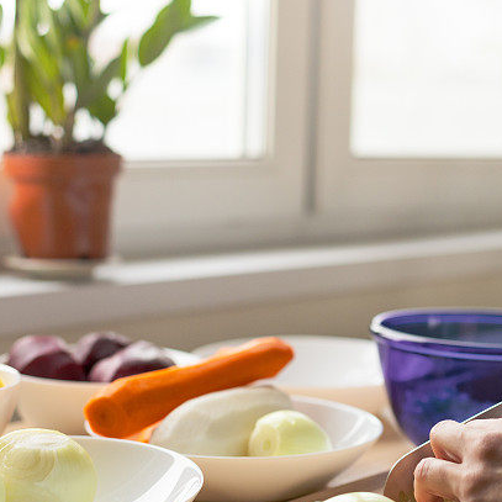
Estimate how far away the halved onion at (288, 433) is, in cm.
89.5
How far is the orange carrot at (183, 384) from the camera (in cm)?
95.3
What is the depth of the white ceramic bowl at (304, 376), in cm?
126.1
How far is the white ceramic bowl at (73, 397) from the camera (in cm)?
100.0
